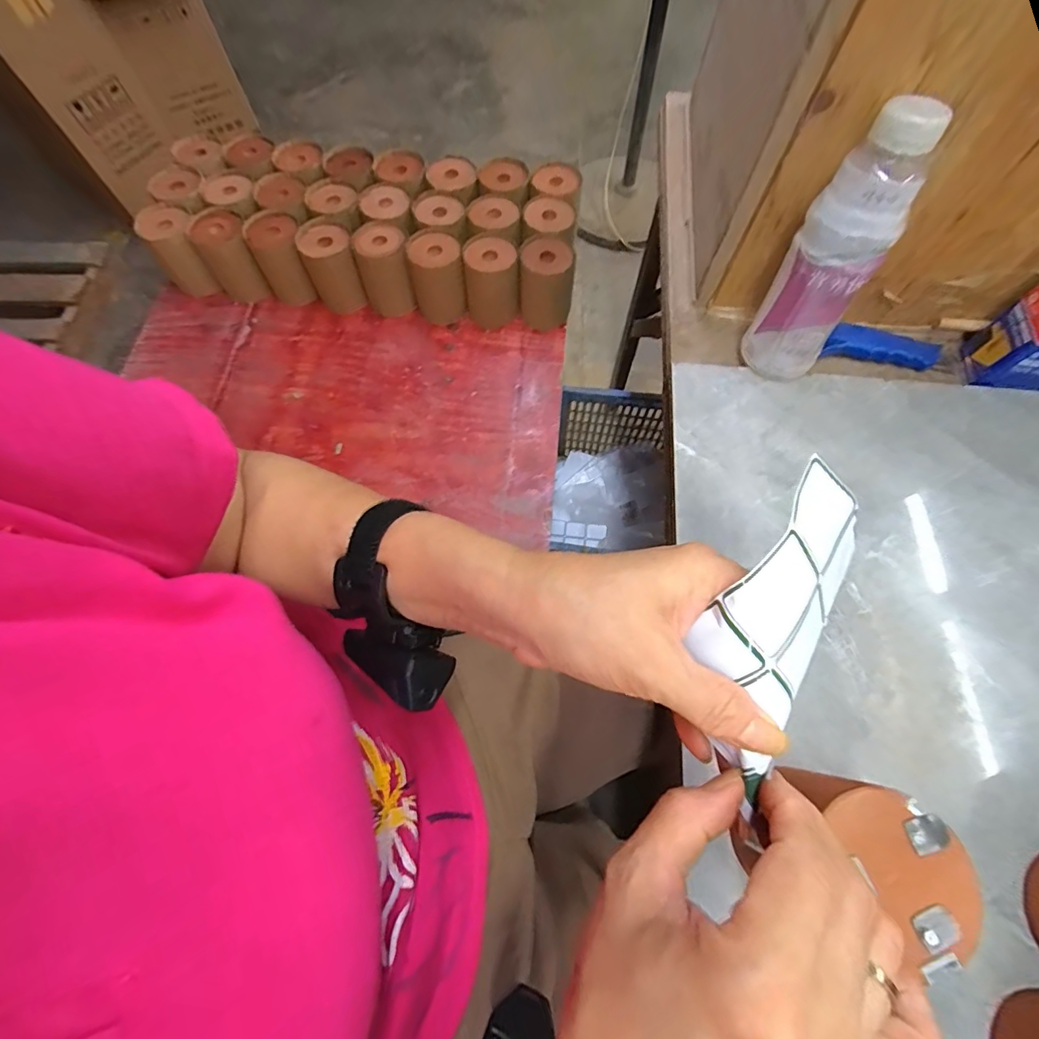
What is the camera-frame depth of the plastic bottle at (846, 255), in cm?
38.3
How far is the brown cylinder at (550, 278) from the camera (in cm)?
78.8
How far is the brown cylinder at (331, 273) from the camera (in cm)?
79.0
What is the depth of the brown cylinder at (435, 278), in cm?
78.5
